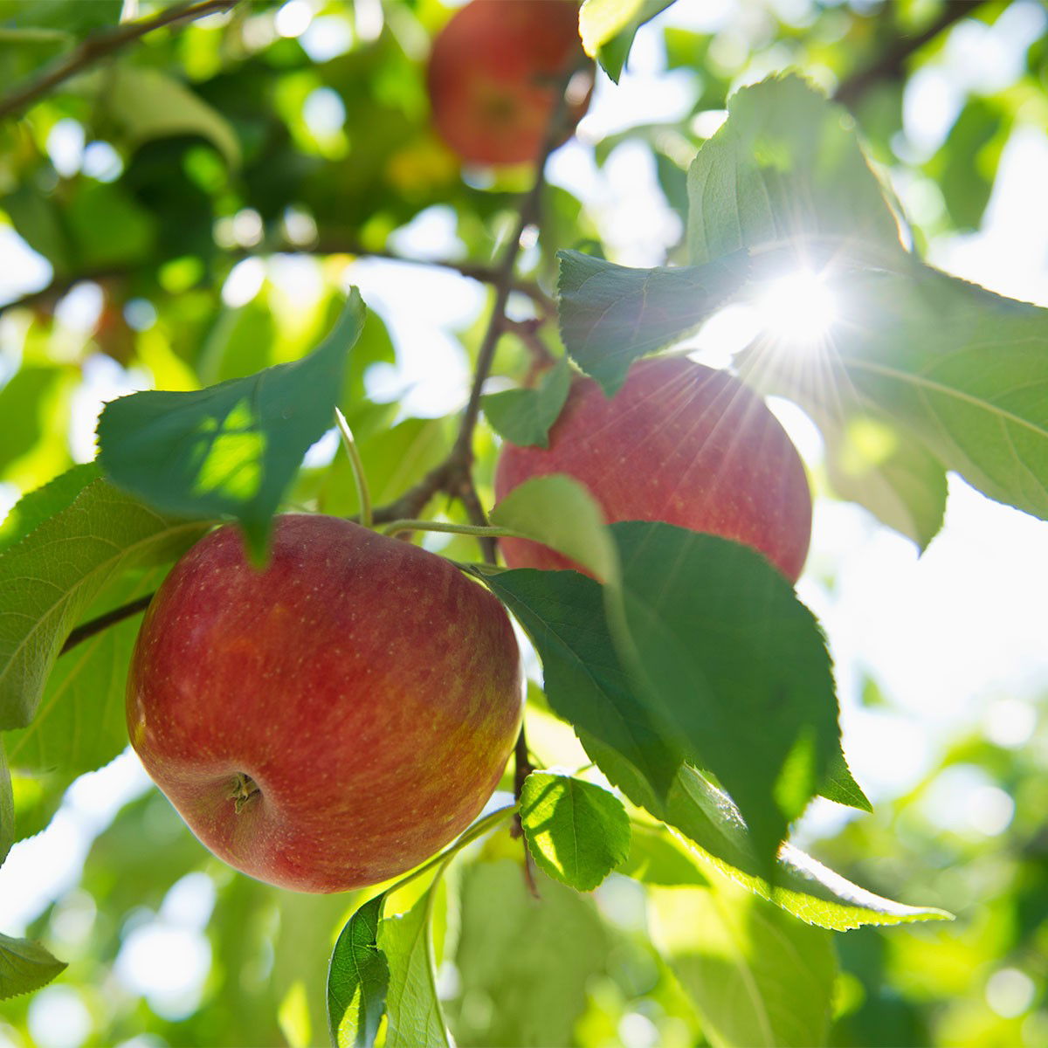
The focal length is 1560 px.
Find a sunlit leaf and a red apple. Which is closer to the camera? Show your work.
Sunlit leaf: pixel (229, 436), depth ≈ 27.4 cm
Red apple: pixel (325, 702), depth ≈ 31.7 cm
Compare the depths: 27.4 < 31.7
Closer: sunlit leaf
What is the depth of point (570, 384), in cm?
38.4
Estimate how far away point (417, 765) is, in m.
0.324
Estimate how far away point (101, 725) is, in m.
0.387
